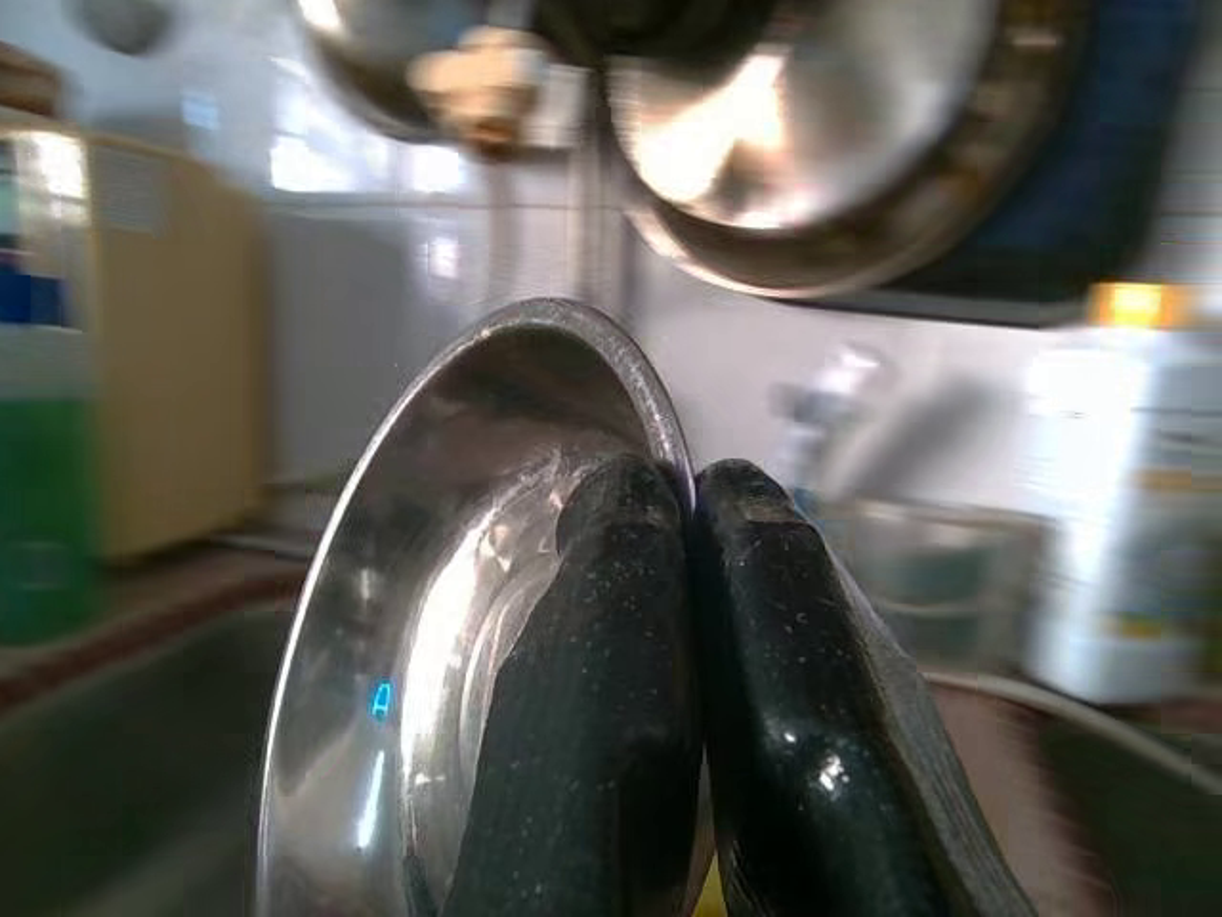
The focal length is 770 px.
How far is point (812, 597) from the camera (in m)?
0.07
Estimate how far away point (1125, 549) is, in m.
0.39
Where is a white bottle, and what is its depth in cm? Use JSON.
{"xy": [1121, 400], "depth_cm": 38.7}
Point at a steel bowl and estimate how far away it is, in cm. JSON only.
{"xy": [434, 564], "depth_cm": 20.0}
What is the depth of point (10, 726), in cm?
36.6
